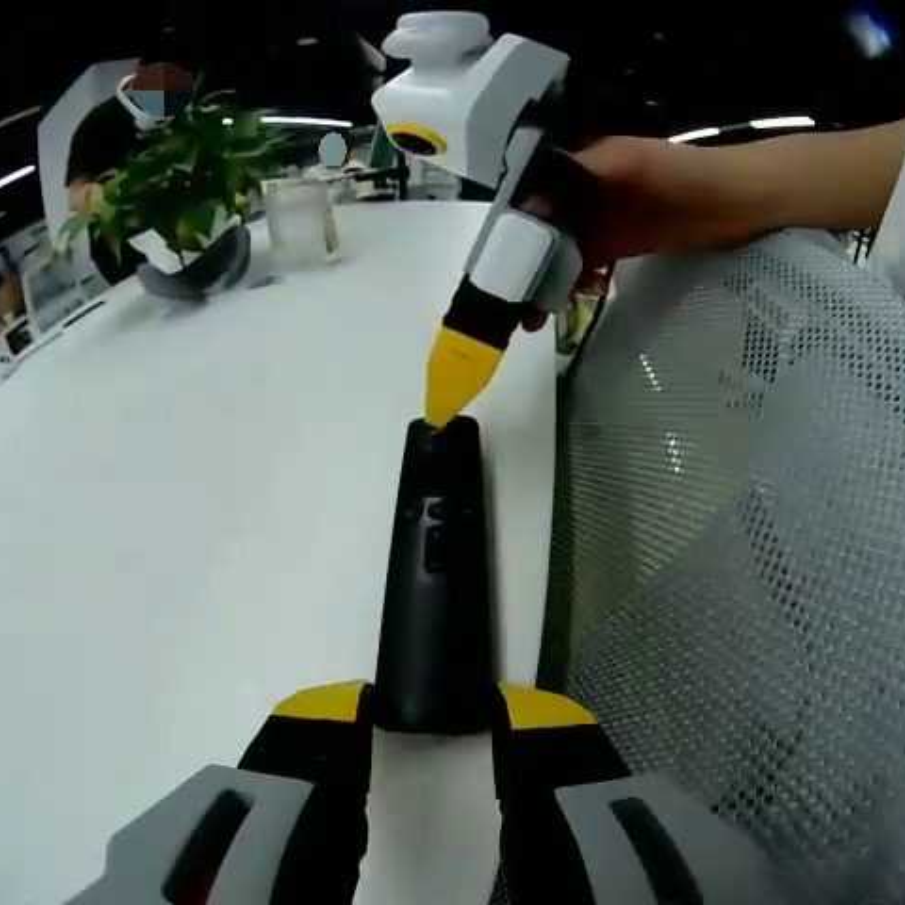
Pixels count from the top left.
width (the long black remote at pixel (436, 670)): 3.7 centimetres
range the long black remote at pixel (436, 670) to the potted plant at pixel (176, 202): 63.9 centimetres
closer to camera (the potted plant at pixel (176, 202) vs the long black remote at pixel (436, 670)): The long black remote
